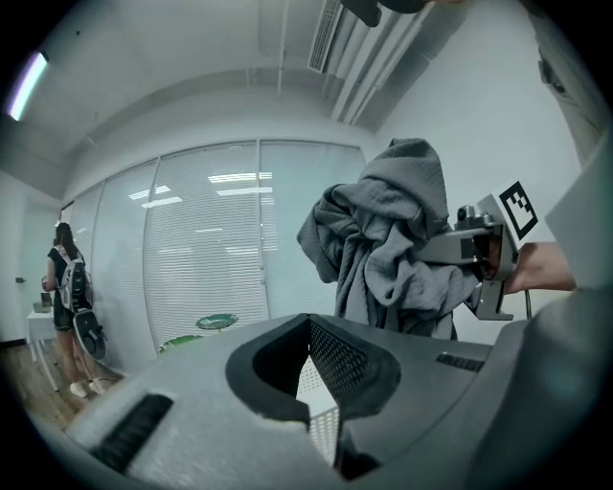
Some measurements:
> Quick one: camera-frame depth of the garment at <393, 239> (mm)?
105 mm, roughly.
